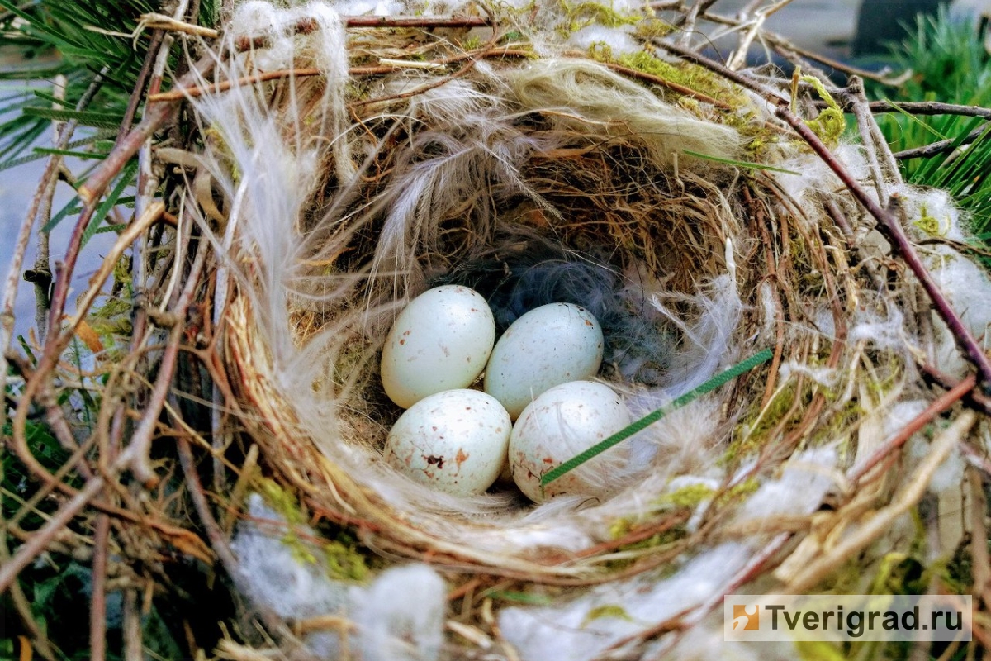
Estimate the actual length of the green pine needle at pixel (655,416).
1.2 inches
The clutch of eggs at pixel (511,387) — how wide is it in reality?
1.4 inches
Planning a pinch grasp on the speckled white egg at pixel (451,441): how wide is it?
0.5 inches
